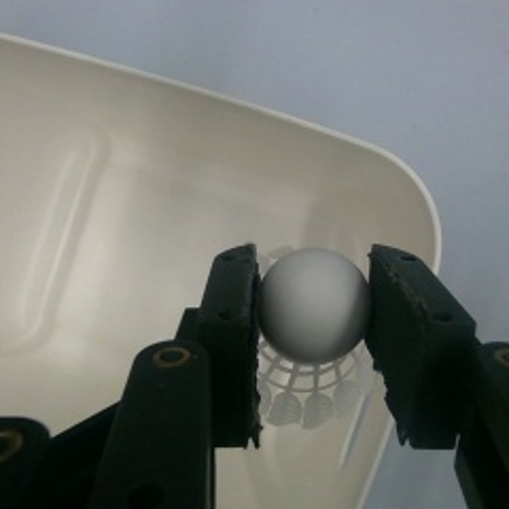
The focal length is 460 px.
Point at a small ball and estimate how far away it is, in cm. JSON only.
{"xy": [314, 293], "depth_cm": 9.7}
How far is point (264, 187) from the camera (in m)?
0.310
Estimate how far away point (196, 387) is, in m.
0.064
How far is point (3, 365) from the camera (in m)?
0.308
